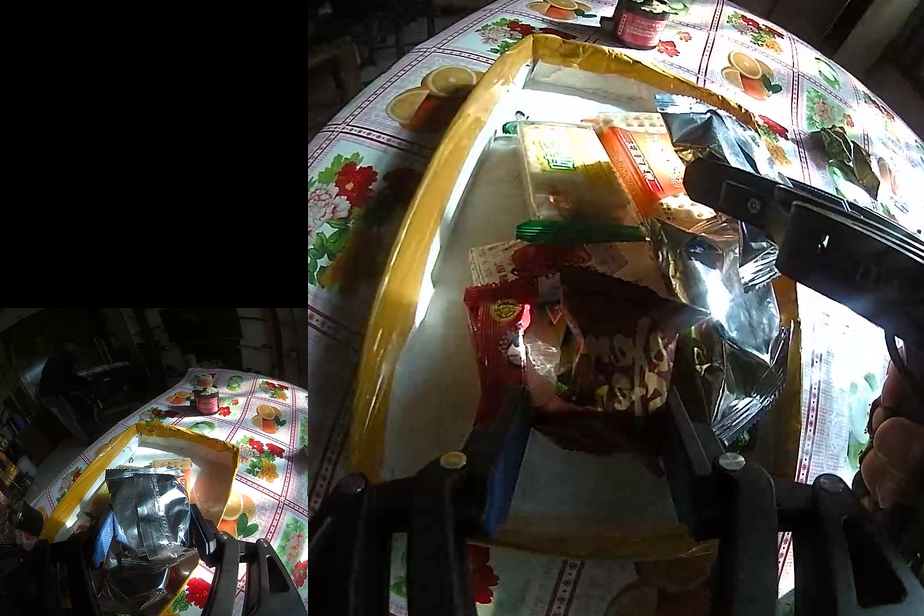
lens-to-pixel column 528, row 42 distance: 18.5 cm
the dark red snack packet at column 623, row 354 distance from viewpoint: 10.4 cm
more distant: the red-labelled jar at column 642, row 15 or pixel column 399, row 129: the red-labelled jar at column 642, row 15
pixel column 704, row 107/the green-wrapped snack at column 849, row 157 farther from lens: the green-wrapped snack at column 849, row 157
